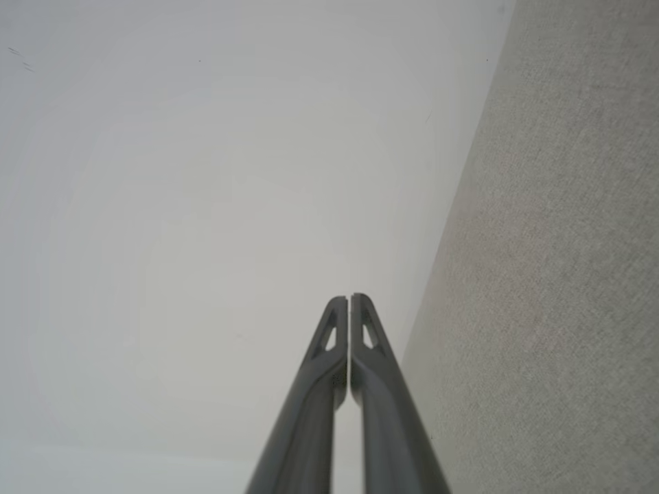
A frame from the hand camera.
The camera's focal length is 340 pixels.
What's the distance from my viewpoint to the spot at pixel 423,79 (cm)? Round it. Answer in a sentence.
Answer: The camera is 51 cm from the spot at pixel 423,79.
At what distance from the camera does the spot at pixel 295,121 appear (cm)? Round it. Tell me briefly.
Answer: Approximately 55 cm.
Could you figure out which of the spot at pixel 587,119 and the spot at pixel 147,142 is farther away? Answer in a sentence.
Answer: The spot at pixel 147,142 is the more distant one.
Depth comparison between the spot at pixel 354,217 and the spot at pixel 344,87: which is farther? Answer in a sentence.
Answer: It's the spot at pixel 354,217.
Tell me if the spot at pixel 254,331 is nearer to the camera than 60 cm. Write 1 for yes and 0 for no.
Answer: 0
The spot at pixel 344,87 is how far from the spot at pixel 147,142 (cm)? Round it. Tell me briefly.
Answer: Best guess: 33 cm.
